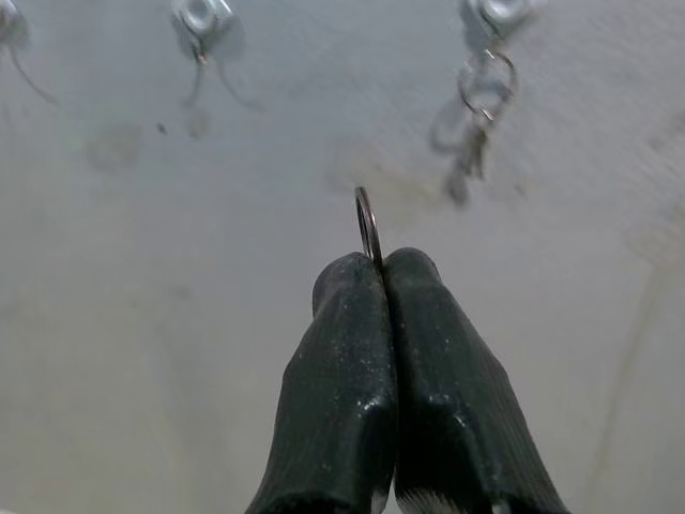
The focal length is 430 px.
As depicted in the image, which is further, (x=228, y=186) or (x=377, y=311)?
(x=228, y=186)

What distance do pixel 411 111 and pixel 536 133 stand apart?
97 mm

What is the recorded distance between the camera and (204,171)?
423 millimetres

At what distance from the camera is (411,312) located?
0.071 m

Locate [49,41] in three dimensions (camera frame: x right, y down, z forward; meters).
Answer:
(-0.273, -0.197, 0.409)

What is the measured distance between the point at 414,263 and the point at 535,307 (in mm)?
345

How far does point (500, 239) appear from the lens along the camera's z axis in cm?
37.1

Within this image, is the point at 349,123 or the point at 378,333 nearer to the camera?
the point at 378,333

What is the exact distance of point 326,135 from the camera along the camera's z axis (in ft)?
1.233

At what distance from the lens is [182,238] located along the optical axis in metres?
0.464

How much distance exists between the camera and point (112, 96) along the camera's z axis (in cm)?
41.6

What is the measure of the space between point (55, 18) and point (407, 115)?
13.19 inches

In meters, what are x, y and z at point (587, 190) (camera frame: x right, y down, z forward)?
(0.193, -0.047, 0.337)

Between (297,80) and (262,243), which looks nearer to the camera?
(297,80)

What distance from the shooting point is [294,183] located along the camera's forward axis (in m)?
0.403

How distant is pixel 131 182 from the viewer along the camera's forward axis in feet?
1.483

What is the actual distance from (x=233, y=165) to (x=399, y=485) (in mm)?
381

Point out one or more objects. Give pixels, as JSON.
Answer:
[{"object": "thin metal key ring", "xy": [366, 225]}]
